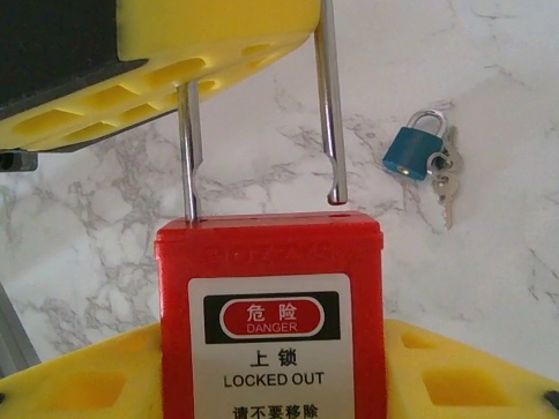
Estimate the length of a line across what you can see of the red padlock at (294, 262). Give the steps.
True span ≈ 3.6 cm
Endpoints: (160, 266), (380, 260)
Span in pixels = √((380 − 160)² + (266 − 260)²) = 220 px
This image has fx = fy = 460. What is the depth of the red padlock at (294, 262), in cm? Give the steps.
Depth = focal length × true span / span in pixels = 460 × 3.6 / 220 = 7.5 cm
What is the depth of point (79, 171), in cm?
34.9
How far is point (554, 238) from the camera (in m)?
0.210
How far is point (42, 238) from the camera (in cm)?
32.9
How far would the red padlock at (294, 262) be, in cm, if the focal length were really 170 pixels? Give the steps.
Depth = focal length × true span / span in pixels = 170 × 3.6 / 220 = 2.8 cm
